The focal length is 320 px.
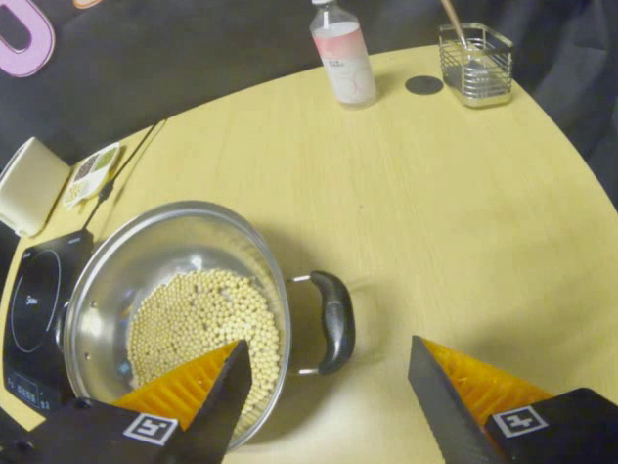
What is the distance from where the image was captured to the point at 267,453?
217 mm

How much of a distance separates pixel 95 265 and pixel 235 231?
194 mm

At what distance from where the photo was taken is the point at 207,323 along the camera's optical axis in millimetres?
298

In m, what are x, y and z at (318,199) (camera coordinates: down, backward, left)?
(-0.041, -0.346, -0.010)

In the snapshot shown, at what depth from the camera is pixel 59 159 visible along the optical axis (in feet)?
2.00

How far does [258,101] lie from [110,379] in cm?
52.1

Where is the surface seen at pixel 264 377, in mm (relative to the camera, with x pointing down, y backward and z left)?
(144, -249, 40)

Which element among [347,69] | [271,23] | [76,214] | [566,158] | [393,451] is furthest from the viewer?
[76,214]

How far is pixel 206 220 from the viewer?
0.937ft

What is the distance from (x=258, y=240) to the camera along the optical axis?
247 millimetres

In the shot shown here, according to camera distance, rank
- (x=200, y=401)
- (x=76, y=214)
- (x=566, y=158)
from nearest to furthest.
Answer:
(x=200, y=401) → (x=566, y=158) → (x=76, y=214)

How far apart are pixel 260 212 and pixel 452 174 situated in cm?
22.0

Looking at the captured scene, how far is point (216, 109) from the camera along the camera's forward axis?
53.6 cm

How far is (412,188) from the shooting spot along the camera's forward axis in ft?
1.03

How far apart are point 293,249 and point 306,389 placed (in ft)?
0.51

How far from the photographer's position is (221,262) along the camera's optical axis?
0.32m

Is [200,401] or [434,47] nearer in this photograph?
[200,401]

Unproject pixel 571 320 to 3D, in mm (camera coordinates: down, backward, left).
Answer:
(90, -192, -224)

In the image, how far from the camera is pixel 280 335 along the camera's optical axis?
0.27m

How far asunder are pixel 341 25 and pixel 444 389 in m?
0.40

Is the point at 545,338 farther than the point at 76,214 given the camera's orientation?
No

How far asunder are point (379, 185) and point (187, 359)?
0.29 metres

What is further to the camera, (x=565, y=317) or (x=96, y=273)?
(x=96, y=273)
